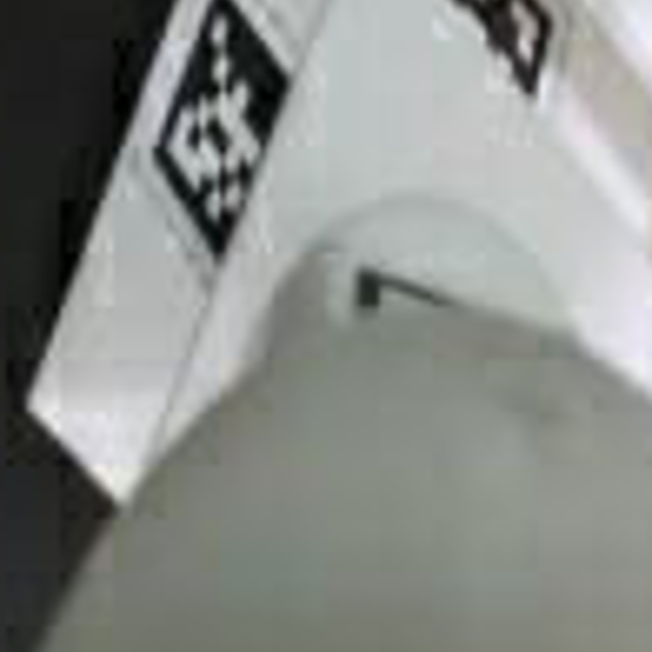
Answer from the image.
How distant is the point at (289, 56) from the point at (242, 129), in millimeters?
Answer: 10mm
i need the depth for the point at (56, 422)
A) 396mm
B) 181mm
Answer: B
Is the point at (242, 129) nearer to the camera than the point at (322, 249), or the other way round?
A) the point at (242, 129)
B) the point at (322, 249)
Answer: B
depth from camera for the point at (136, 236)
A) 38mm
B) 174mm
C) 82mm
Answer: B
